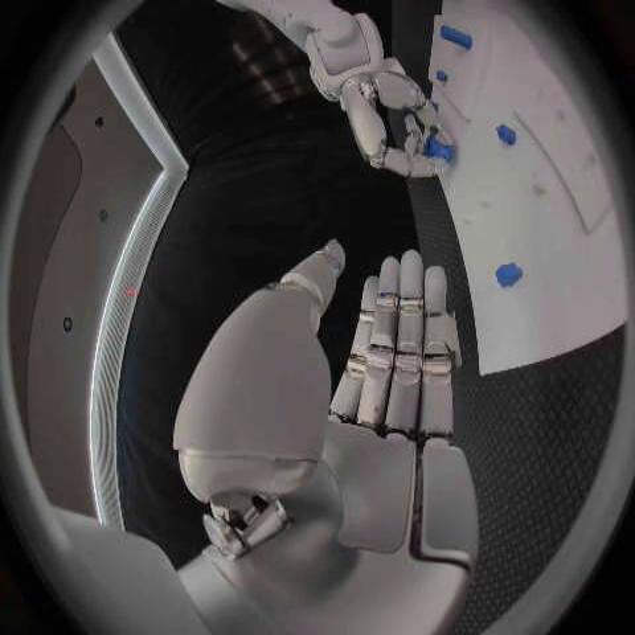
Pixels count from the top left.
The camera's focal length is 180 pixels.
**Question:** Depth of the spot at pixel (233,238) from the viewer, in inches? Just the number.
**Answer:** 36.4

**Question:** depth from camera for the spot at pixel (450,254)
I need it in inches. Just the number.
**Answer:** 9.2

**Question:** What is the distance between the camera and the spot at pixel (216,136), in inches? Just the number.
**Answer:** 45.6

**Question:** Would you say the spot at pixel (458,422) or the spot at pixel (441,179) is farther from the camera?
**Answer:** spot at pixel (441,179)

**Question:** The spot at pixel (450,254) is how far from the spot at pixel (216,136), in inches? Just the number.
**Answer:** 75.4

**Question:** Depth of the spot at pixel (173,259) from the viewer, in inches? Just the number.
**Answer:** 37.3

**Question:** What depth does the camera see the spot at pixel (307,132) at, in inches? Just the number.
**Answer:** 42.2

